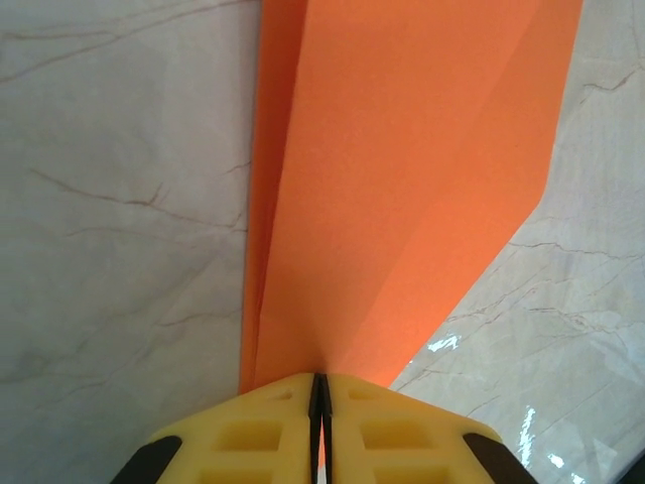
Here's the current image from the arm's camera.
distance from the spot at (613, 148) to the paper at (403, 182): 10.2 centimeters
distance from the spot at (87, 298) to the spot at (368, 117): 5.9 centimeters
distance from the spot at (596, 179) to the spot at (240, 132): 13.0 centimeters
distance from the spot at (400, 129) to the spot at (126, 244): 5.6 centimeters
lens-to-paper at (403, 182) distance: 8.6 centimeters
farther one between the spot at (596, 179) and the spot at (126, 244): The spot at (596, 179)
